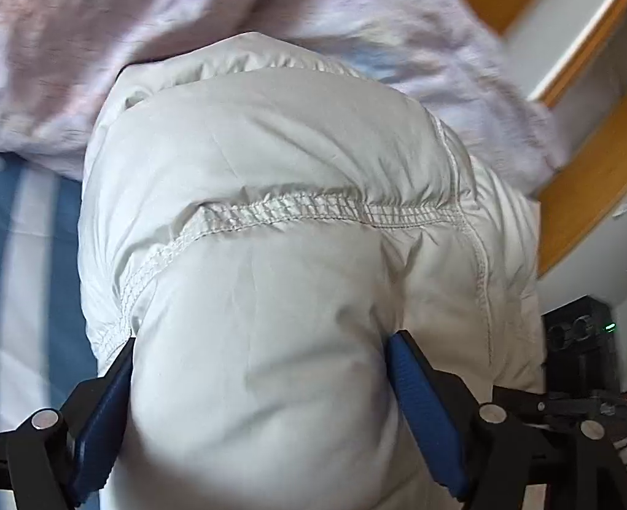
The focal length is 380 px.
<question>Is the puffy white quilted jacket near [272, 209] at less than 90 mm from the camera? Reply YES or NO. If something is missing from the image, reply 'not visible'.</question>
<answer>NO</answer>
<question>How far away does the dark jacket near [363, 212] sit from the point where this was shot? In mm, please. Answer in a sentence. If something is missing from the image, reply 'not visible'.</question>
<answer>not visible</answer>
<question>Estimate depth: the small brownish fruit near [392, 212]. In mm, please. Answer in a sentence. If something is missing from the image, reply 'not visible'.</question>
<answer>not visible</answer>
